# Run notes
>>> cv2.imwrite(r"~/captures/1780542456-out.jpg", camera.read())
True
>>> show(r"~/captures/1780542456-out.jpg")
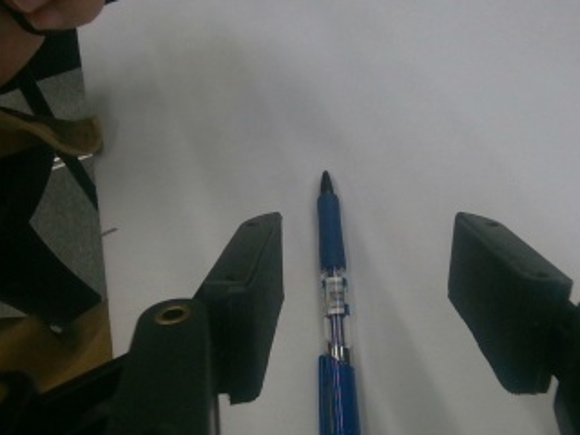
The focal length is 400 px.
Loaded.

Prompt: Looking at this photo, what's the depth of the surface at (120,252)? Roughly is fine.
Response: Close to 8 inches.

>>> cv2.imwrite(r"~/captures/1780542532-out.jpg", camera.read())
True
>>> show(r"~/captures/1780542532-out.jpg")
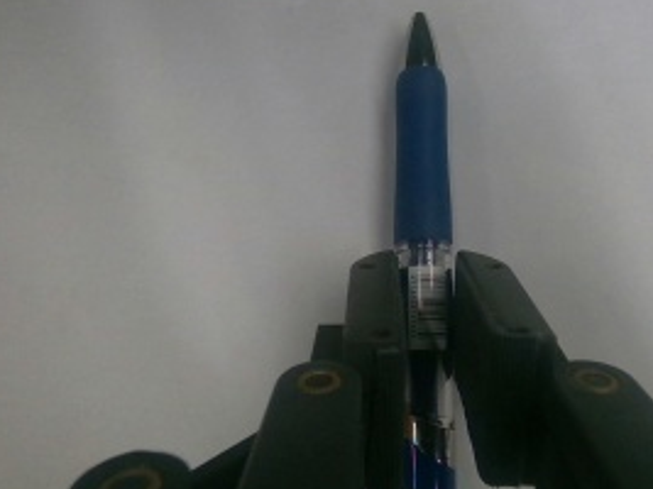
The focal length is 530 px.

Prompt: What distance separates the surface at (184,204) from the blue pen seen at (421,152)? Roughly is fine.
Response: I get 2 inches.

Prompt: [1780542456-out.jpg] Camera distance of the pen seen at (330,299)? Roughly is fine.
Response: About 7 inches.

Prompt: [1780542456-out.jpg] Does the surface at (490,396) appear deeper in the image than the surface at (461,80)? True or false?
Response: false

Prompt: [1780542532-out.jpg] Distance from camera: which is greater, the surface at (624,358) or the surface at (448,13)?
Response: Looks like the surface at (448,13).

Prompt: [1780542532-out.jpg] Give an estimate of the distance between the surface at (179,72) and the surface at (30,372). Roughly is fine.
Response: approx 3 inches

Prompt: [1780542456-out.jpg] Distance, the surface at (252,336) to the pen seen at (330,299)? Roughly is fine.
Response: That's roughly 4 inches.

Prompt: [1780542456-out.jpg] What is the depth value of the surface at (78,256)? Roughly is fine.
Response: Somewhere near 38 inches.

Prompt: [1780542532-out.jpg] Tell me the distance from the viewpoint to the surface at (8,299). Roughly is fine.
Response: Close to 5 inches.

